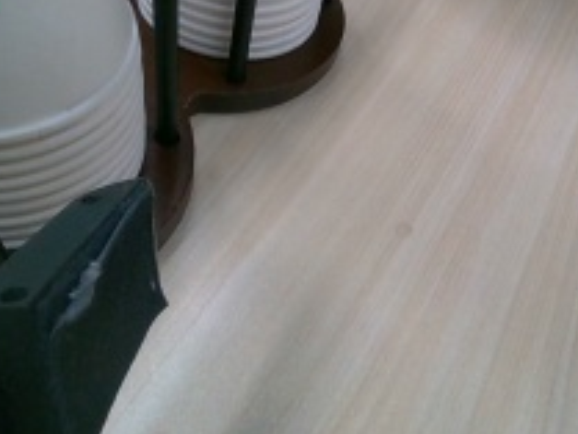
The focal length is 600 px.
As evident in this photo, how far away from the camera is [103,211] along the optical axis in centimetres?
8.7

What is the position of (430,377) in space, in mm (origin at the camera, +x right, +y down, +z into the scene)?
(42, 48, 180)

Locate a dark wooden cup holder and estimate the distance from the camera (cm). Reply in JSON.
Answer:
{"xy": [170, 172], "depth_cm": 19.3}

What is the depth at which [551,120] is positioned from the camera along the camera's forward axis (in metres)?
0.254

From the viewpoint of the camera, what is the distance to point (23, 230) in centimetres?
16.3

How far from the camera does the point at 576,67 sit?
10.99 inches

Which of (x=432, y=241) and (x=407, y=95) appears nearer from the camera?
(x=432, y=241)

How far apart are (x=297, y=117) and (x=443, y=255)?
7.6 cm

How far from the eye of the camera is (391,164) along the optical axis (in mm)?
224

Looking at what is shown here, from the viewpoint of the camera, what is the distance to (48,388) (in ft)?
0.226

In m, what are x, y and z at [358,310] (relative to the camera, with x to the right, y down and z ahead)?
(0.022, 0.029, 0.188)

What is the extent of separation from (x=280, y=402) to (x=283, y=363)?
1.1 cm

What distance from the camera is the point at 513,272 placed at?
20.6cm

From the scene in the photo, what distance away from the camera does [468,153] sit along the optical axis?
234 mm

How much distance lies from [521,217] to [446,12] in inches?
4.74

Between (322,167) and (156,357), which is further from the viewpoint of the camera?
(322,167)

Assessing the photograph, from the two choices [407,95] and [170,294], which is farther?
[407,95]

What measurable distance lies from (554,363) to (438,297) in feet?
0.136
